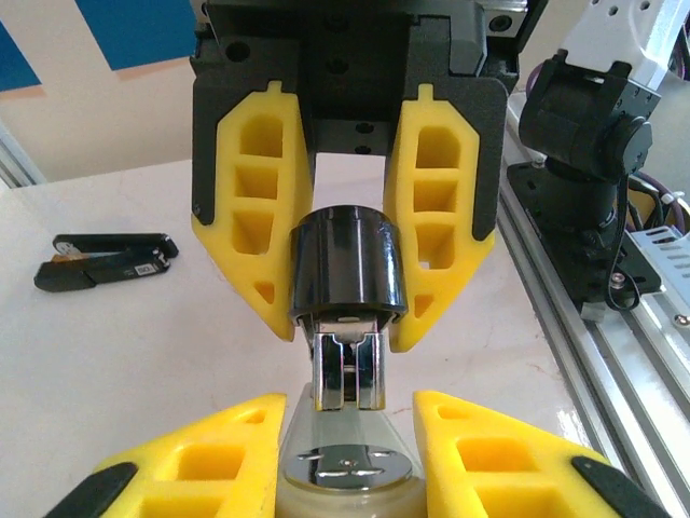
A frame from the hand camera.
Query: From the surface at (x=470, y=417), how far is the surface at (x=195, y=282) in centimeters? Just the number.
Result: 40
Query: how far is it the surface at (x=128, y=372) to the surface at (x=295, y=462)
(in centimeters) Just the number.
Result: 35
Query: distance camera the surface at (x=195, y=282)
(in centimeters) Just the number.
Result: 44
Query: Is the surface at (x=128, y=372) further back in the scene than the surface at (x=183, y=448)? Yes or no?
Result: Yes.
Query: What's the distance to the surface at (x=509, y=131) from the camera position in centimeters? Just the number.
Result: 54
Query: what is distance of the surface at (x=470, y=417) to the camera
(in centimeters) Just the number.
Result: 8
